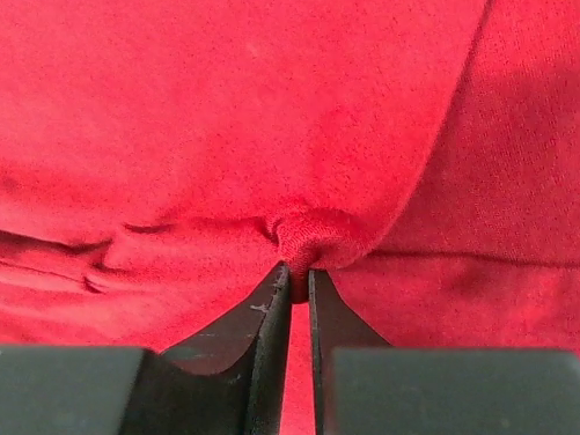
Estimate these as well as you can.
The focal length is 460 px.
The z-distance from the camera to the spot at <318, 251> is 14.2 centimetres.
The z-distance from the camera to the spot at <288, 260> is 14.5 centimetres.
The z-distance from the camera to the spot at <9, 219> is 18.9 centimetres.
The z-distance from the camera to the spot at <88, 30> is 15.5 centimetres.
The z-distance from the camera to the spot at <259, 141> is 14.7 centimetres.
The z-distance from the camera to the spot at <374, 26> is 12.3 centimetres.
